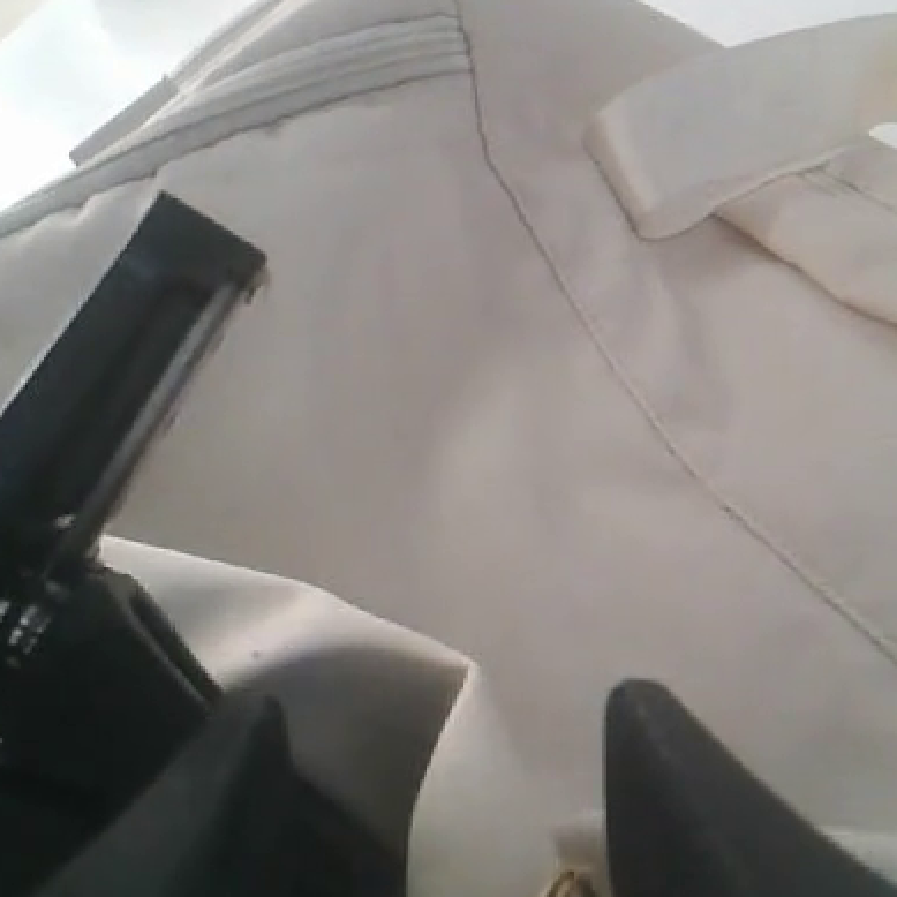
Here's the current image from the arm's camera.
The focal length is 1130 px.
How far the fingers are from the carry handle located at (773, 107)? Give it in cm. Roughly is fine. Answer in JSON. -> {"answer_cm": 28}
